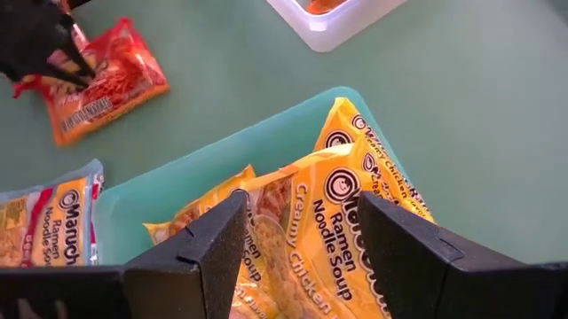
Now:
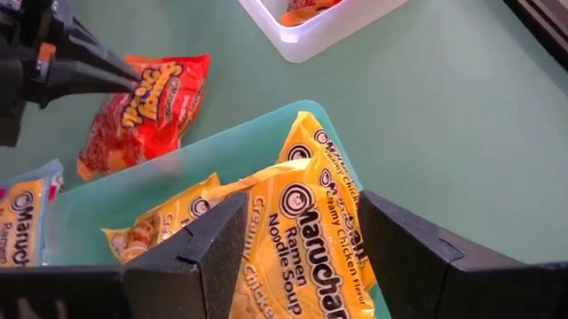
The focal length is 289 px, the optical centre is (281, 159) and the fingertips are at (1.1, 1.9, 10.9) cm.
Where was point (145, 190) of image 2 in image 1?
[184, 184]
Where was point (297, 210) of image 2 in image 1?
[343, 195]
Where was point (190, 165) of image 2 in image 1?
[226, 157]
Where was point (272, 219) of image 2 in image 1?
[317, 205]
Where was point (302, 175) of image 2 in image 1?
[346, 159]
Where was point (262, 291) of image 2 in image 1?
[309, 277]
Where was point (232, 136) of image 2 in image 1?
[267, 127]
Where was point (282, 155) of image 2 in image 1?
[320, 142]
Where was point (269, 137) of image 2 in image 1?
[305, 126]
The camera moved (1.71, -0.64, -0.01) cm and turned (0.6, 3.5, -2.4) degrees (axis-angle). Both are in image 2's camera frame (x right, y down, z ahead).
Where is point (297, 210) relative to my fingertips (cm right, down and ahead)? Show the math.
In image 1: (343, 195)
Lens distortion: small
Without the rotation = (343, 195) rotated by (-0.6, -3.5, 2.4) degrees = (323, 200)
Shift in x = 323 - 297 = 26 px
Pixels from centre = 323 - 281 = 42 px
Depth = (focal length × move right - pixels from centre × move ahead) / shift = (289 × 1.71 - 42 × (-0.01)) / 26 = (494.19 - (-0.42)) / 26 = 494.61 / 26 = 19.0 cm
Right of the camera = (x - centre x) × depth / focal length = (297 - 281) × 19.0 / 289 = 1.1 cm
Down from the camera = (y - centre y) × depth / focal length = (210 - 159) × 19.0 / 289 = 3.4 cm
From the fingertips = (right, down, depth) - fingertips = (1.1, 3.4, 19.0) - (1.1, 1.9, 10.9) = (0.0, 1.5, 8.1) cm
Would closing now pinch that exact spot? no
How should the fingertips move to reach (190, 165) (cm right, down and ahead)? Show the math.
In image 1: (226, 157)
Lens distortion: small
Without the rotation = (226, 157) rotated by (-0.6, -3.5, 2.4) degrees = (208, 157)
Shift in x = 208 - 190 = 18 px
Pixels from centre = 208 - 281 = -73 px
Depth = (focal length × move right - pixels from centre × move ahead) / shift = (289 × 1.71 - (-73) × (-0.01)) / 18 = (494.19 - 0.73) / 18 = 493.46 / 18 = 27.4 cm
Right of the camera = (x - centre x) × depth / focal length = (190 - 281) × 27.4 / 289 = -8.6 cm
Down from the camera = (y - centre y) × depth / focal length = (165 - 159) × 27.4 / 289 = 0.6 cm
From the fingertips = (right, down, depth) - fingertips = (-8.6, 0.6, 27.4) - (1.1, 1.9, 10.9) = (-9.7, -1.3, 16.5) cm
Would closing now pinch that exact spot? no
